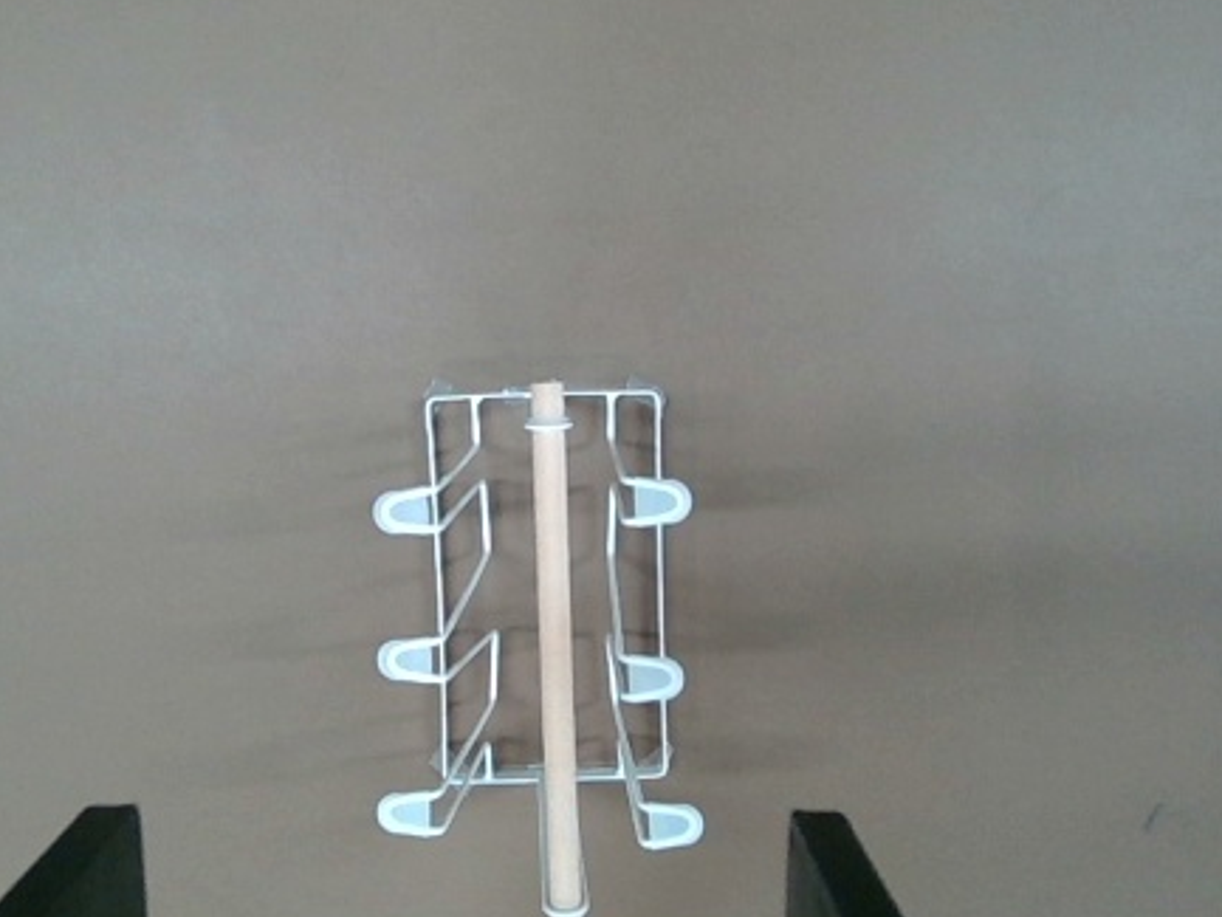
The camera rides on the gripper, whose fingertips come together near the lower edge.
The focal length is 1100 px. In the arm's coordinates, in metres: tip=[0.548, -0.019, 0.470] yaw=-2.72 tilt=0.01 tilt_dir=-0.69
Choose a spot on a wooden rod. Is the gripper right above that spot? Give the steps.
Wooden rod: pixel (546, 393)
Spot straight below the gripper: (522, 509)
Error right in the image: about 0.015 m
Error up in the image: about 0.069 m
Image right, in the arm's axes = (cos(yaw), sin(yaw)) = (cos(-2.72), sin(-2.72)) = (-0.912, -0.409)
Image up, in the arm's axes = (-sin(yaw), cos(yaw)) = (0.409, -0.912)
Move = error right * image right + error up * image up = 0.015 * (-0.912, -0.409) + 0.069 * (0.409, -0.912) = (0.015, -0.069) m
New position = tip + move = (0.548, -0.019) + (0.015, -0.069) = (0.563, -0.088) m
Length of the move = sqrt(0.015^2 + (-0.069)^2) = 0.071 m
Lined up (within 0.02 m)? 0.071 >= 0.02, so no
